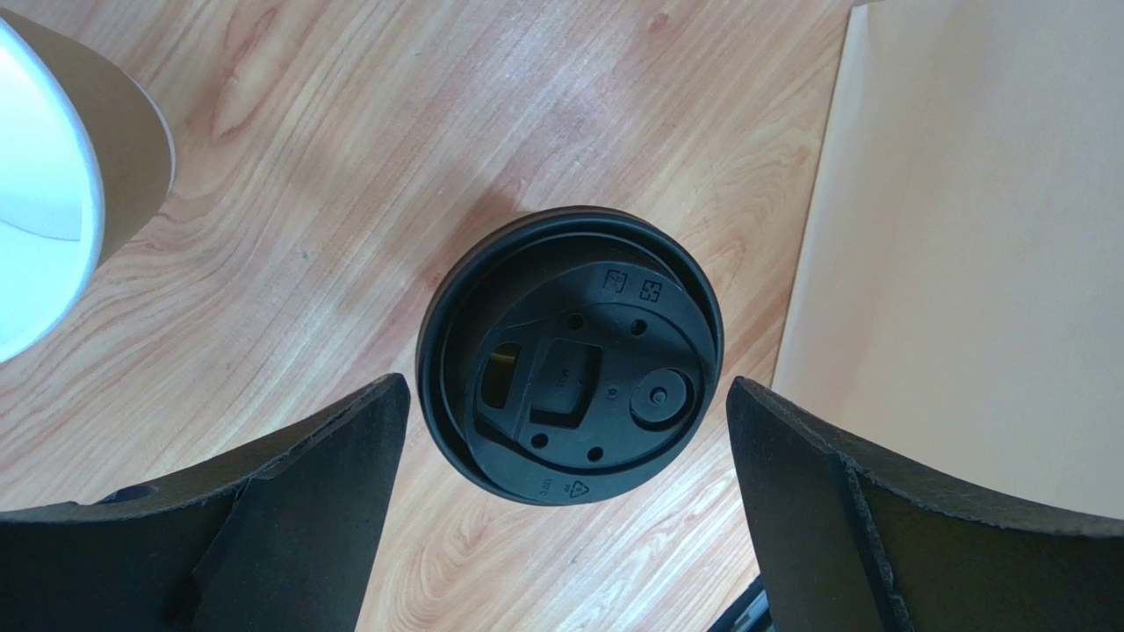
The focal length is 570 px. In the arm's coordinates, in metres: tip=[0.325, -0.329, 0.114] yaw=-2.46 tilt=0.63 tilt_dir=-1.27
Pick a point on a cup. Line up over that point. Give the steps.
Cup: pixel (88, 147)
Spot straight below the gripper: (567, 393)
Gap right in the picture ≈ -0.097 m
Gap up in the picture ≈ 0.062 m
Picture right, in the arm's axes = (cos(yaw), sin(yaw)) = (cos(-2.46), sin(-2.46)) = (-0.777, -0.630)
Picture up, in the arm's axes = (-sin(yaw), cos(yaw)) = (0.630, -0.777)
Move = gap right × picture right + gap up × picture up = -0.097 × (-0.777, -0.630) + 0.062 × (0.630, -0.777) = (0.114, 0.013) m
Target = tip + move = (0.325, -0.329) + (0.114, 0.013) = (0.439, -0.316) m
Length of the move = √(0.114² + 0.013²) = 0.115 m
Lined up before moving (within 0.02 m)? 0.115 ≥ 0.02, so no
